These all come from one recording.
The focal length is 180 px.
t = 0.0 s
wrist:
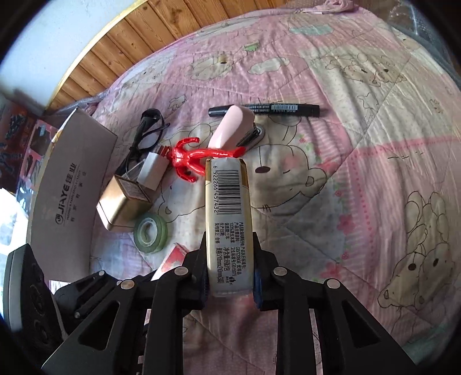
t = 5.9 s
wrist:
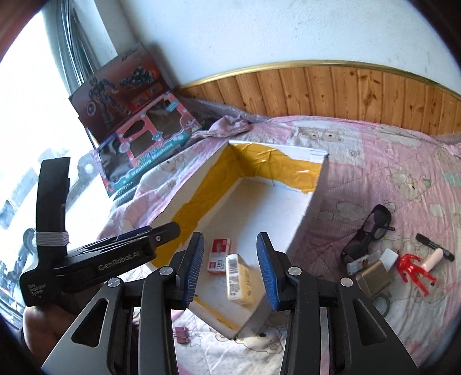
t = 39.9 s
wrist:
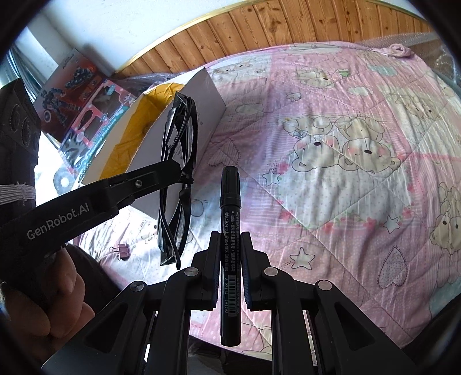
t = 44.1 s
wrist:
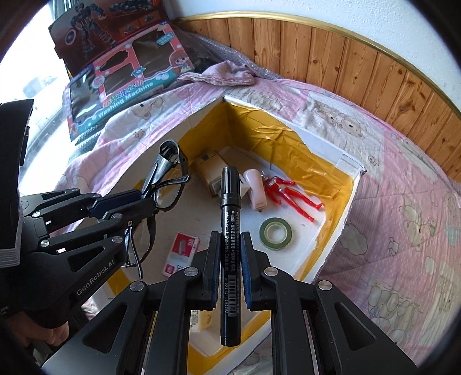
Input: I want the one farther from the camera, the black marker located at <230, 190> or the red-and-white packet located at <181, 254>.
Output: The red-and-white packet
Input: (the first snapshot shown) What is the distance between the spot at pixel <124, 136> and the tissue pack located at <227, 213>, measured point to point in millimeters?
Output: Approx. 321 millimetres
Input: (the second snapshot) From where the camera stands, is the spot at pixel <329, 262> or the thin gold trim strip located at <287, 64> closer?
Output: The spot at pixel <329, 262>
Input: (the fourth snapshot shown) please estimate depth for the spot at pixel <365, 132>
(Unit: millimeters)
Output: Approx. 343 millimetres
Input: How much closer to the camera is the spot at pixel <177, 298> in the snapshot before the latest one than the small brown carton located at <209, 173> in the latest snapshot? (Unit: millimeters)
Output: 206 millimetres
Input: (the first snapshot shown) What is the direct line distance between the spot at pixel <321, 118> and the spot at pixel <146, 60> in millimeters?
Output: Approx. 591 millimetres
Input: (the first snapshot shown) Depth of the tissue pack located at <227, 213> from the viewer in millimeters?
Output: Approx. 89 millimetres
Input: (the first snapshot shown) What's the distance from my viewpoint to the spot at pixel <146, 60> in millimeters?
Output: Approx. 434 millimetres
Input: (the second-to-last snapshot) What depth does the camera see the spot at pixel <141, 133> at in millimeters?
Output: Approx. 437 millimetres
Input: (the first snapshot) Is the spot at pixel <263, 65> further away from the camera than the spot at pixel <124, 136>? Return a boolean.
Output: False
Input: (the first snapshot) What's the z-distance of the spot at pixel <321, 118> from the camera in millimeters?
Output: Approx. 161 millimetres
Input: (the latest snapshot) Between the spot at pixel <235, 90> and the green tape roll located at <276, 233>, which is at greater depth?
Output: The spot at pixel <235, 90>
